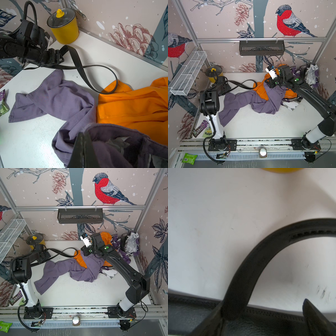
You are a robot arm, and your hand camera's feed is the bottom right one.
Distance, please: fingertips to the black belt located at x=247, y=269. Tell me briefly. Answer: 3.6cm from the fingertips.
